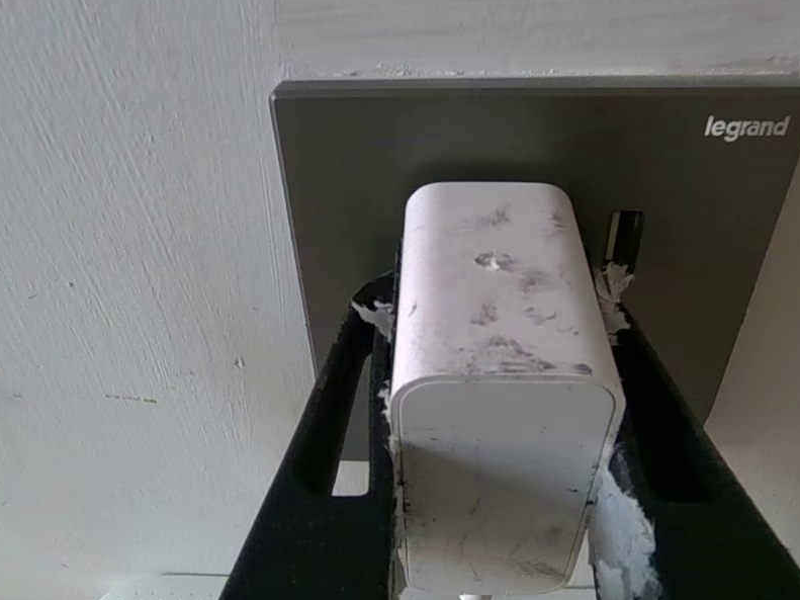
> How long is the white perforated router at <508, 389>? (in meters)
0.067 meters
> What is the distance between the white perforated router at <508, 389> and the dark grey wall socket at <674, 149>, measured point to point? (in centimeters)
5.3 centimeters
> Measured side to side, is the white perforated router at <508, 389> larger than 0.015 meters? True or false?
True
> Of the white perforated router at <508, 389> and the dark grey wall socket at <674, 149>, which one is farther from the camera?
The dark grey wall socket
